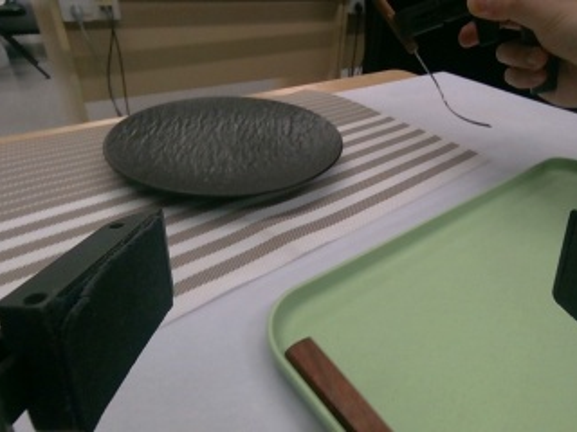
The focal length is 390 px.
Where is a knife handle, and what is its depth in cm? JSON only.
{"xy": [336, 393], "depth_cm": 17.0}
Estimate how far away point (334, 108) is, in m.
0.50
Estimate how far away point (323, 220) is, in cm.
29.8
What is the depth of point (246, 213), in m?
0.30
